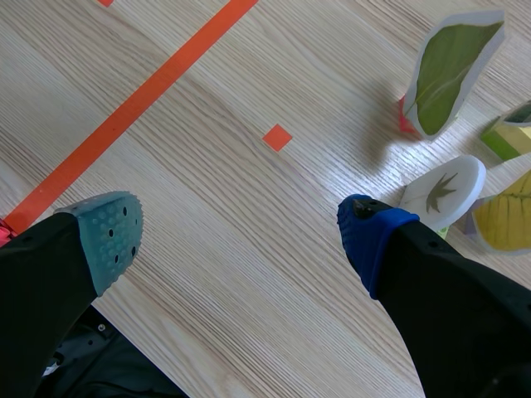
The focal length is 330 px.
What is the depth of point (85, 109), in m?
0.29
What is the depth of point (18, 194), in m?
0.28
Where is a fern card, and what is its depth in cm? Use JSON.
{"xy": [458, 49], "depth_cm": 21.4}
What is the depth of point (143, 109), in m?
0.30
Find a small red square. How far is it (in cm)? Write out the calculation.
Pixel: (277, 137)
Edge pixels: (270, 131), (285, 145)
Apparent size = sqrt((285 - 270)**2 + (145 - 131)**2) = 21 px
True size ~ 1.9 cm
Depth = focal length * true size / apparent size = 330 * 1.9 / 21 = 29.9 cm
